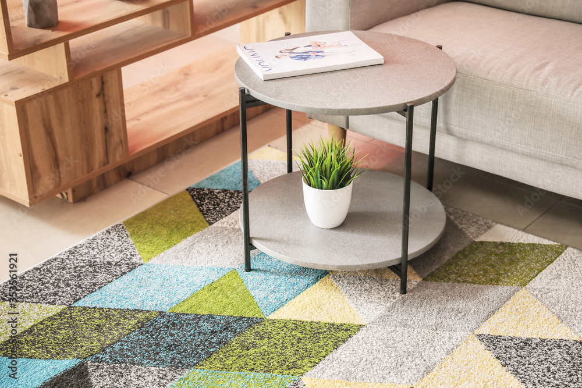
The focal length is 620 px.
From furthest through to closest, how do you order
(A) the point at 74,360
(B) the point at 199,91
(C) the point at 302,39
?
(B) the point at 199,91 > (C) the point at 302,39 > (A) the point at 74,360

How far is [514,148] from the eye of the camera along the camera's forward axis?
5.16ft

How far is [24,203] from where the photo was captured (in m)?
1.68

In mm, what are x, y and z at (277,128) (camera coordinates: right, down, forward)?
(-50, -237, 2252)

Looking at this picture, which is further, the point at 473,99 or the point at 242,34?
the point at 242,34

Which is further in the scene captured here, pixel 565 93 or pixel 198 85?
pixel 198 85

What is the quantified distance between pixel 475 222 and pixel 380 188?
11.0 inches

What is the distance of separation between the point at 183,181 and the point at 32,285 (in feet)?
1.97

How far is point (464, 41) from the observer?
169 cm

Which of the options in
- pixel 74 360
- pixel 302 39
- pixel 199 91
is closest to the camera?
pixel 74 360

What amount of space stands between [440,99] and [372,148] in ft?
1.52

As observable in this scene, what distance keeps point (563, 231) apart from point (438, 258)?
380 millimetres

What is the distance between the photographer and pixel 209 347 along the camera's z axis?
128 cm

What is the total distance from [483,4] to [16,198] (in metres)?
1.57

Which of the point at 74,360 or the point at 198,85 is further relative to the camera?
the point at 198,85

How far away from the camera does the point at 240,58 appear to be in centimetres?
147

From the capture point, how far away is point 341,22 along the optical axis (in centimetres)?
182

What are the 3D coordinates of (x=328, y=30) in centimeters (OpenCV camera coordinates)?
(11, -47, 176)

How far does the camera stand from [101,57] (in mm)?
1710

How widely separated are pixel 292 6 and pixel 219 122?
52 cm

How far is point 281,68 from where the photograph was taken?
136cm

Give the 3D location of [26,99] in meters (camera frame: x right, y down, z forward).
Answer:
(-0.65, -0.23, 1.52)

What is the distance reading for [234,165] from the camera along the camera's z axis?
2.00 meters
